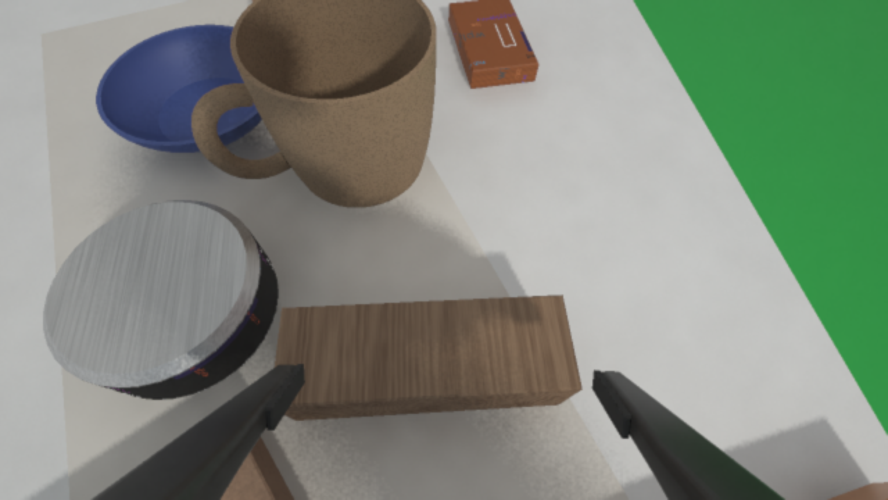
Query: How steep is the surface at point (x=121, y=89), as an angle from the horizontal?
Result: 59°
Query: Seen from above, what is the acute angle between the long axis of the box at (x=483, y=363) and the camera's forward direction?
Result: 84°
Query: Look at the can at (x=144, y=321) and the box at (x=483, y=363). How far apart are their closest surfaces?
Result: 0.015 metres
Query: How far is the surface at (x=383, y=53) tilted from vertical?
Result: 4°
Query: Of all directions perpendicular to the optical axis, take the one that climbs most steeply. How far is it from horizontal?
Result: 29°
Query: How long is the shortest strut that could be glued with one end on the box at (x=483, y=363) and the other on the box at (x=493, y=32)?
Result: 0.164 metres
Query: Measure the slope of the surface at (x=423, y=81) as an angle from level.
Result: 89°
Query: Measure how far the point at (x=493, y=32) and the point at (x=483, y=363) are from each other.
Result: 0.232 metres
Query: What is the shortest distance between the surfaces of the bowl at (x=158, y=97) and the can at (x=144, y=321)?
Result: 0.039 metres
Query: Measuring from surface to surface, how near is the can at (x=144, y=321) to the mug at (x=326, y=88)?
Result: 0.018 metres
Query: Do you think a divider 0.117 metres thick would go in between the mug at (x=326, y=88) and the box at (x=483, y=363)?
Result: nope
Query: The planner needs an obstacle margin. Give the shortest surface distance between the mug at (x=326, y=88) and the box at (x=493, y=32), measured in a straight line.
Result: 0.050 metres
